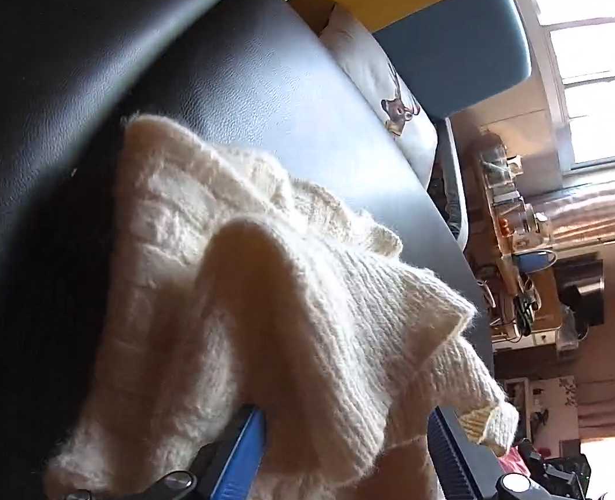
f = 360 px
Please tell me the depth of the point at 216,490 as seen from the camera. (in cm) 7.0cm.
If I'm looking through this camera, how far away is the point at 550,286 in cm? 196.4cm.
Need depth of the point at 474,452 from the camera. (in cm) 8.0cm.
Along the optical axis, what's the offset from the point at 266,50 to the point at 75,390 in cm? -16.0cm.
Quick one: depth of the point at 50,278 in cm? 10.4cm.
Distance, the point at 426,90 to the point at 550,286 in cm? 176.7cm.
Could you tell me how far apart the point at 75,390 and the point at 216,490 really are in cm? 6.7cm.
